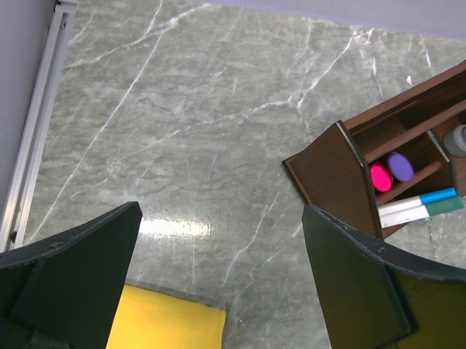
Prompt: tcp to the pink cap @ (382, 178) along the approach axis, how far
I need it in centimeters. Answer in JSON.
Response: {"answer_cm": 8.5}

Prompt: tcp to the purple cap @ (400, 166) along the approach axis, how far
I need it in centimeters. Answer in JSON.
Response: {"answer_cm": 8.1}

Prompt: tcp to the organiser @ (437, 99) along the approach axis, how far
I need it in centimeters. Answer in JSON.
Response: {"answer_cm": 20.6}

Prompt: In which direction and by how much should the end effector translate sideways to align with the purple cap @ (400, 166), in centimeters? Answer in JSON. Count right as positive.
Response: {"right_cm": 14.9}

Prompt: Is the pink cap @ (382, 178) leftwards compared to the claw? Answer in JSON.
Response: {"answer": false}

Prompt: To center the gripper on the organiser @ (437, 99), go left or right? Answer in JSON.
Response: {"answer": "right"}

